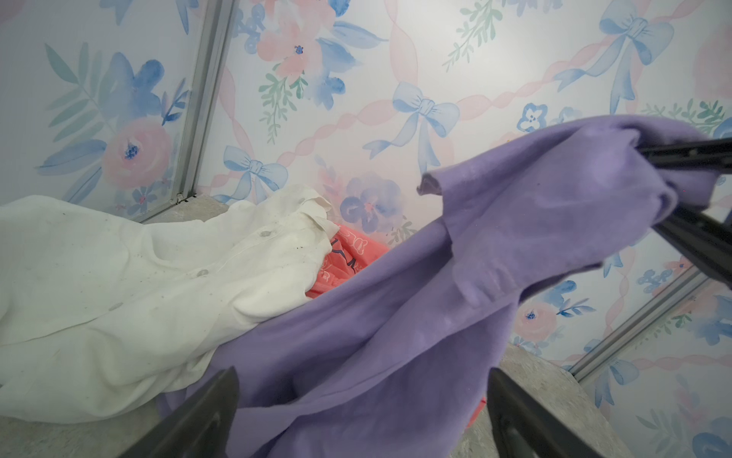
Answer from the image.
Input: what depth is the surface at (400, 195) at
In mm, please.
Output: 601 mm.
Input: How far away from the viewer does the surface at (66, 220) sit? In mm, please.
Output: 262 mm.
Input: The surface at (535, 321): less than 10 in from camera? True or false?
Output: False.
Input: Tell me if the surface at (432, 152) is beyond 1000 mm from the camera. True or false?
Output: False.
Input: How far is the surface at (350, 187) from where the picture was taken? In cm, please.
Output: 59.3 cm.
